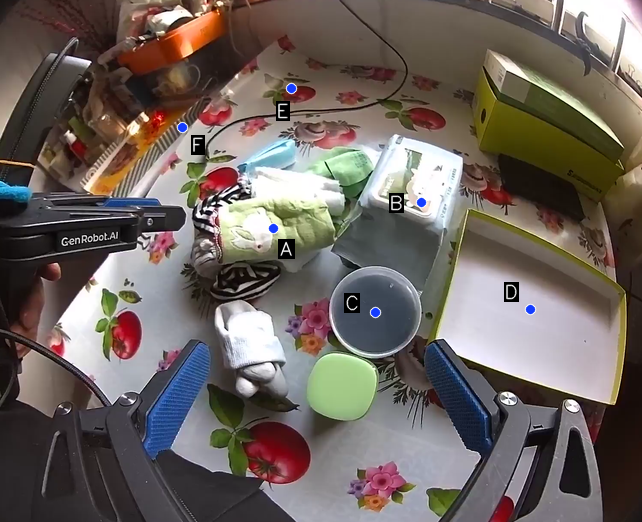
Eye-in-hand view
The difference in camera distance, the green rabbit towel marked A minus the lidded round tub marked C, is 0.040 m.
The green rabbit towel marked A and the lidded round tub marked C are 0.115 m apart.
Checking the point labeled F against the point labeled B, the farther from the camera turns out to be the point labeled F.
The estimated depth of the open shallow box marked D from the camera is 0.219 m.
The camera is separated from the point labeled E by 0.454 m.
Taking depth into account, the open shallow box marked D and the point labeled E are 0.549 m apart.
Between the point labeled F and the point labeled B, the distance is 0.505 m.
